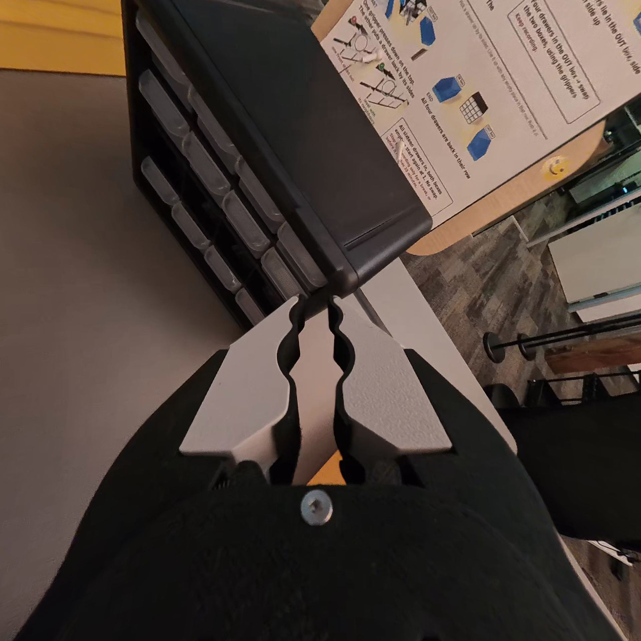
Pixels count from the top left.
**Please determine how far apart the spot at (264, 138) and the spot at (283, 625) are. Give it in mm.**
228 millimetres.

**I want to know how far the spot at (109, 54) is from the spot at (586, 455). Give it in mm.**
1202 millimetres.

**In terms of depth, which comes first from the camera: the spot at (264, 138) or the spot at (572, 238)?**
The spot at (264, 138).

**Estimate how far the spot at (480, 402) lies from the spot at (572, 238) in the physical scene. Give it in mm.**
4233 millimetres.

**Say whether the spot at (480, 402) is located less than 800 millimetres from the camera that shot this. True or false?**
True.

**Judging by depth only, is the spot at (586, 455) nearer to the viewer than the spot at (232, 120)? True or false?**
False.

